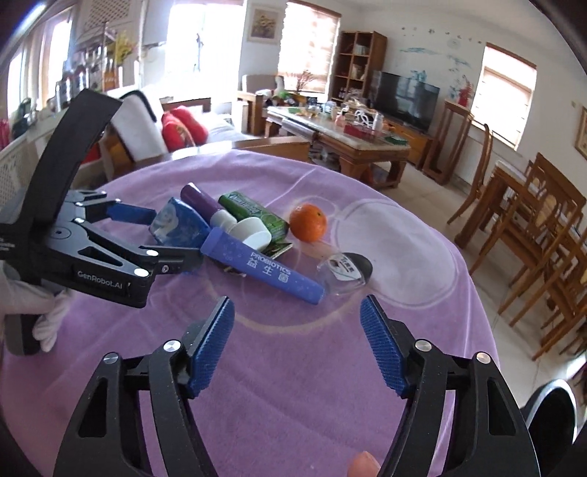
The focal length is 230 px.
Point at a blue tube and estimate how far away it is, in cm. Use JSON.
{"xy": [219, 246], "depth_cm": 14.8}
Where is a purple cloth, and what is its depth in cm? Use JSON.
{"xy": [296, 398], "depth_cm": 11.9}
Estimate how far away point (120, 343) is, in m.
0.122
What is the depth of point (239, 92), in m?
2.748
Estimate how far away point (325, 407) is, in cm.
11.6
